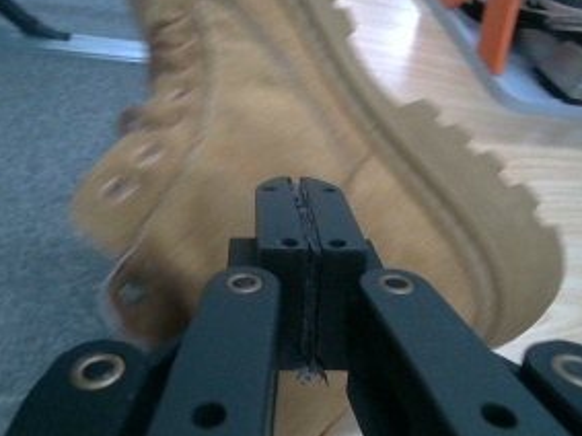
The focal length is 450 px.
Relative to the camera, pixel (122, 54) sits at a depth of 1.24m.
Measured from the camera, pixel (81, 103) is 1.09m away.
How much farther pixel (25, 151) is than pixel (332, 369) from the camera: 0.87m.
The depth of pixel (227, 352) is 0.06m.
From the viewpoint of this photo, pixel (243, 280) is 0.08m away.
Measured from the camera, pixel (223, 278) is 0.08m away.
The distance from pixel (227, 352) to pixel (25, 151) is 1.09m.
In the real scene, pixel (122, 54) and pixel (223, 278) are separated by 1.34m, point to point.
